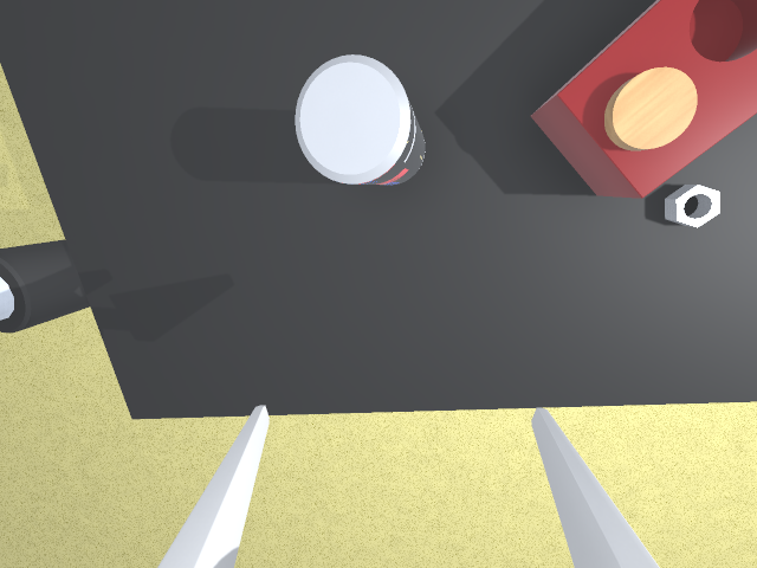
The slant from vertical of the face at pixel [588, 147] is 0 degrees.
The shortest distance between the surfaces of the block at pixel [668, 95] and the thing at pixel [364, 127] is 78 millimetres.
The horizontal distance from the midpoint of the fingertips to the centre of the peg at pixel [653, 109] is 163 millimetres.
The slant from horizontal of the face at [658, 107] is 0 degrees.
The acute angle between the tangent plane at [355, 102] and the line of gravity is 90 degrees.
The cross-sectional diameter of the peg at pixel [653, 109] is 39 millimetres.
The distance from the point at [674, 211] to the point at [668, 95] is 100 millimetres.
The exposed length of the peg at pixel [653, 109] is 10 millimetres.
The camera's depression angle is 72 degrees.
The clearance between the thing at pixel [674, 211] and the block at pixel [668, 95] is 33 millimetres.
